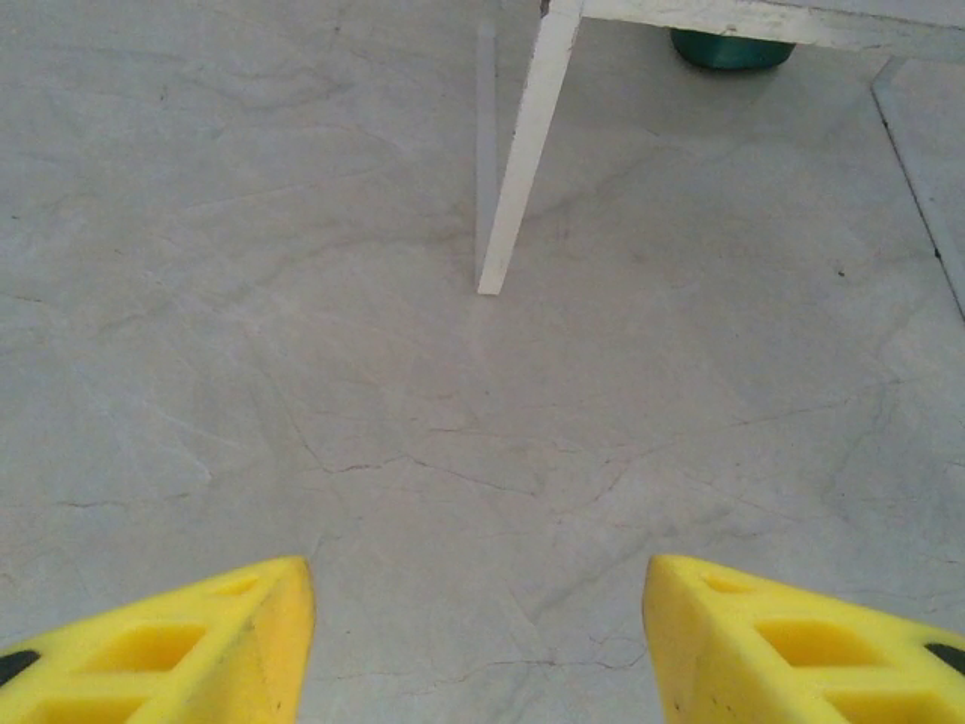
Prompt: Quick one: fingertip distance to the shelf leg located at (519, 150)? No need to be exact.
Response: 166 mm

